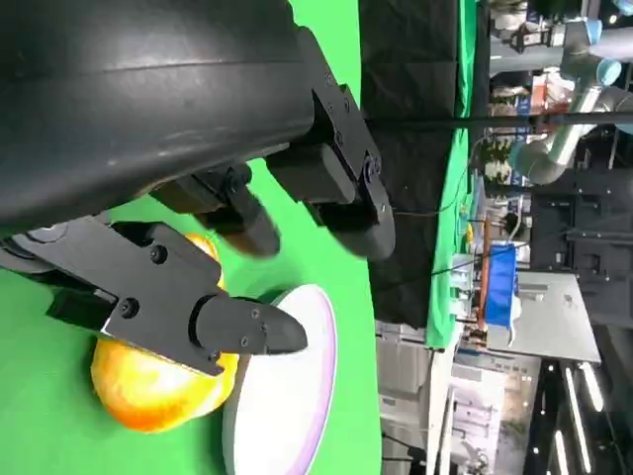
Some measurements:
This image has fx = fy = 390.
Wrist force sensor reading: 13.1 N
(1) Distance between the bun @ (x=148, y=385) and the spot at pixel (x=56, y=432) please
Use centimetres. Digits only.
Solution: 4.5
(2) Is the spot at pixel (x=56, y=432) nearer to the point the photo was taken from than the spot at pixel (x=570, y=51)? Answer yes or no.
Solution: Yes.
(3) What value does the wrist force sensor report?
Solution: The wrist force sensor reports 13.1 N.
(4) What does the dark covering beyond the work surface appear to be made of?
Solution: The dark covering appears to be made of fabric.
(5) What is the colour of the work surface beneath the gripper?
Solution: The work surface is bright green.
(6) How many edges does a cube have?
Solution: A cube has twelve edges.
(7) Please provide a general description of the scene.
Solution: A black robotic gripper is positioned over a bright green surface, close to a golden, bun-like item and a pale round plate. The image is turned on its side, and a cluttered workspace with a robot arm, a blue container and ceiling lights is visible in the background.
(8) Find the distance between the bun @ (x=148, y=385) and the camera. Use centimetres. Digits only.
Solution: 18.0
(9) What's the distance from my viewpoint to the spot at pixel (x=473, y=210)? Use centimetres. Digits only.
Solution: 151.6
